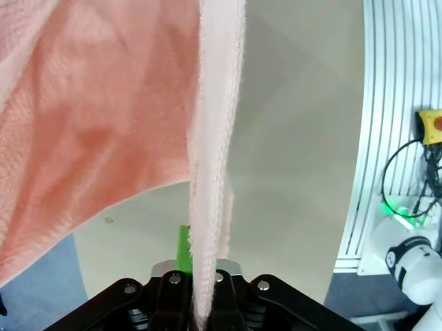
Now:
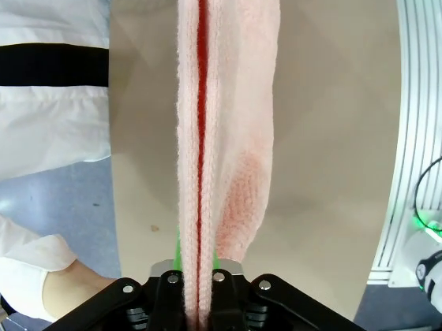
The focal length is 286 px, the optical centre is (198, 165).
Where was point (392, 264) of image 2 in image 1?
[361, 251]
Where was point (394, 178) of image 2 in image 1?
[359, 164]
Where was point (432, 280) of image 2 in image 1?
[402, 268]
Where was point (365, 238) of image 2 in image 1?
[328, 226]
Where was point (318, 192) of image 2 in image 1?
[276, 179]
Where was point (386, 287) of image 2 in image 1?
[355, 275]
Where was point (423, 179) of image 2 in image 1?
[390, 164]
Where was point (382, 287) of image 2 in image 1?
[351, 275]
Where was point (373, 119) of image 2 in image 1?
[334, 102]
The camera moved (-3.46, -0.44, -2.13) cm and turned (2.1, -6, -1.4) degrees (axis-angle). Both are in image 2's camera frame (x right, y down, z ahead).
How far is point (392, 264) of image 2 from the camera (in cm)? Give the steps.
Same point in image 1: (361, 251)
Lens distortion: too large to triangulate
Depth by eye ≈ 63.6 cm
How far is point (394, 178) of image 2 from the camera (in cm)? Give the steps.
Same point in image 1: (359, 164)
Lens distortion: too large to triangulate
Depth by eye ≈ 59.4 cm
